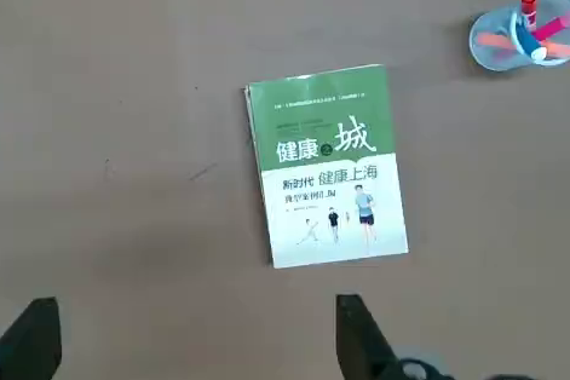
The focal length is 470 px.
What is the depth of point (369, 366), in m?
0.104
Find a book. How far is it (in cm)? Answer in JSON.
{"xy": [321, 126], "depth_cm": 59.3}
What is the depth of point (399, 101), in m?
0.633
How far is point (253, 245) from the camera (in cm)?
63.8
